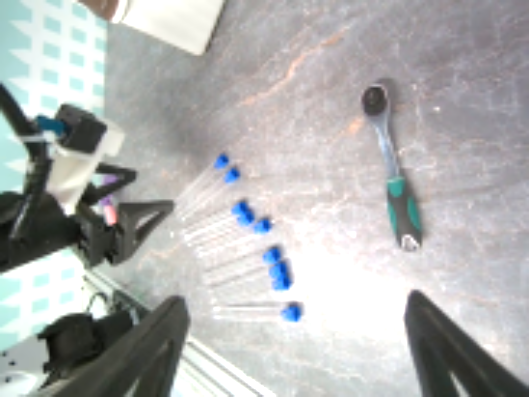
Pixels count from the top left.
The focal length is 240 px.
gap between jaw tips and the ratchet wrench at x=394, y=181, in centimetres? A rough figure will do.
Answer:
17 centimetres from the fingertips.
